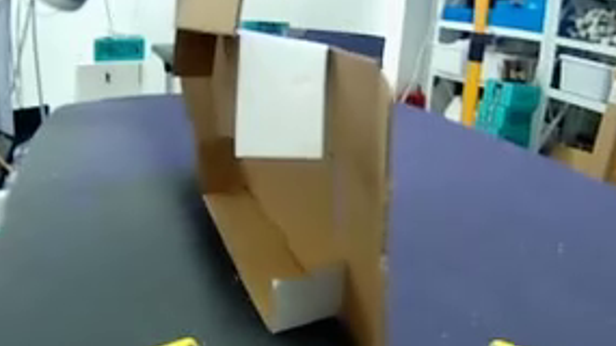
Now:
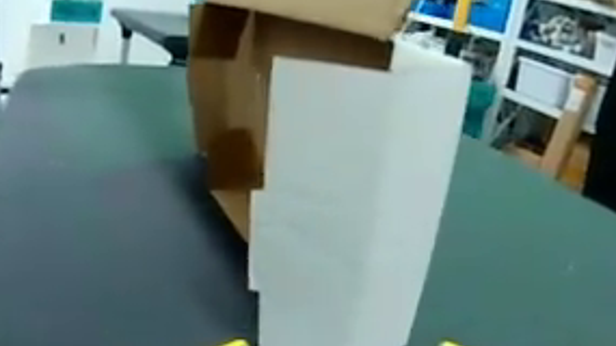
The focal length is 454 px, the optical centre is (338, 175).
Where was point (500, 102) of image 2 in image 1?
[546, 103]
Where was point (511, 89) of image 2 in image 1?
[555, 89]
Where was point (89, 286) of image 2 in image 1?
[77, 271]
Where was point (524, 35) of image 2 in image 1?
[562, 32]
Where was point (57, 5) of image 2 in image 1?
[99, 45]
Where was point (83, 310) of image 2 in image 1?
[68, 288]
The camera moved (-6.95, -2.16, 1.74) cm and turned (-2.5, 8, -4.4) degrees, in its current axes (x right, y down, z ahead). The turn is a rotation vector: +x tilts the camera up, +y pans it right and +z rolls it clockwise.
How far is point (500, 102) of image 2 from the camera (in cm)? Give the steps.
Same point in image 1: (546, 103)
Lens distortion: too large to triangulate
Estimated depth ≈ 295.0 cm
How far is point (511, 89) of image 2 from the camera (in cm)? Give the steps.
Same point in image 1: (555, 89)
Lens distortion: too large to triangulate
Estimated depth ≈ 288.5 cm
